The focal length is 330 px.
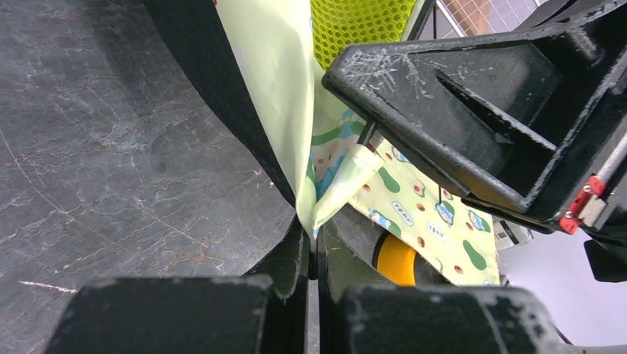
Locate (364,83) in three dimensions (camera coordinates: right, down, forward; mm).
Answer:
(16, -30, 104)

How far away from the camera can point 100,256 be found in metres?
0.28

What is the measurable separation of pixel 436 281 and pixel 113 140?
515mm

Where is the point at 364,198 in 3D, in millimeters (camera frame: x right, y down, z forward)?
(77, 33, 491)

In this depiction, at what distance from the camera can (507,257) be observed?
30.41 inches

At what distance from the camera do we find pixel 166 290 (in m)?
0.03

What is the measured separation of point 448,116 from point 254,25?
76 millimetres

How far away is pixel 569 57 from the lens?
0.11 meters

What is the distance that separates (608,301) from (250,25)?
0.90 m

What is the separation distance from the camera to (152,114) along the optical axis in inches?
13.97

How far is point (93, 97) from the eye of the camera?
0.32 meters

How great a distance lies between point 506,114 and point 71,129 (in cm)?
34.5

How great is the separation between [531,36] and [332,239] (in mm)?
96

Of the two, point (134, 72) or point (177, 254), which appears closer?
point (177, 254)

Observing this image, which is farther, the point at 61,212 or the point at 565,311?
the point at 565,311

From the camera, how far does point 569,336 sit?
72.4 centimetres

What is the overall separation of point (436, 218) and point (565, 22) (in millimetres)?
483

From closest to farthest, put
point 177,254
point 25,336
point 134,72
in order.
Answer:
point 25,336 < point 177,254 < point 134,72

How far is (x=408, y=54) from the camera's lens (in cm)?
10.5

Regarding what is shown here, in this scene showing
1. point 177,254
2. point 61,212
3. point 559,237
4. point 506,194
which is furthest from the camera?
point 559,237

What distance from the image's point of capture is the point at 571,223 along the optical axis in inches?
4.00

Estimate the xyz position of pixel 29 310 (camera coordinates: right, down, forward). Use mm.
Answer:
(-205, 97, 236)

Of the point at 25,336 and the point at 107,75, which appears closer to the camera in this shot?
the point at 25,336
